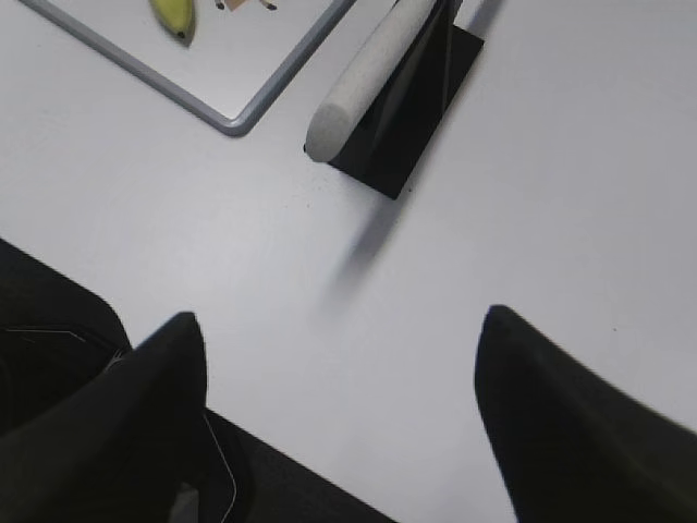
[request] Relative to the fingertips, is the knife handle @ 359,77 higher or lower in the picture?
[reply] higher
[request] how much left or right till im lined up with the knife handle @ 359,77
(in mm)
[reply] 10 right
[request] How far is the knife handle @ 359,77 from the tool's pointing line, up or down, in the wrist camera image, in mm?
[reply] 40 up
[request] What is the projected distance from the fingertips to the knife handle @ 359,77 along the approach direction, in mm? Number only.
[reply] 153
